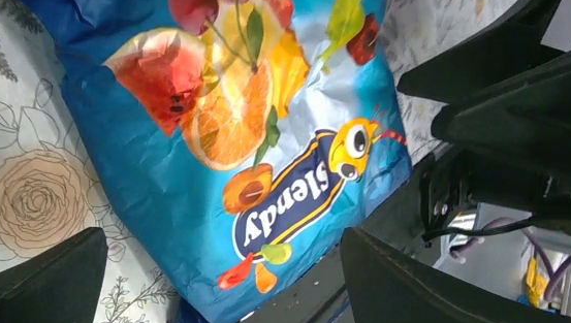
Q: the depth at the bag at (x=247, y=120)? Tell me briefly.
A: The camera is 7.2 in from the bag at (x=247, y=120).
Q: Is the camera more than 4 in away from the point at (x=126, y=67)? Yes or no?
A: Yes
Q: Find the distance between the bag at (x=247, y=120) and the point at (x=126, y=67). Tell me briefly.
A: Best guess: 2.2 in.
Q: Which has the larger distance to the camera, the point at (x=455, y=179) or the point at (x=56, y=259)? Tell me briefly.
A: The point at (x=455, y=179), it's more distant.
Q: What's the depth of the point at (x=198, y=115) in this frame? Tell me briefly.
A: Somewhere near 6.5 in.
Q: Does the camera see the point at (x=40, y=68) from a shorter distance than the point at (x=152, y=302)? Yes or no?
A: Yes
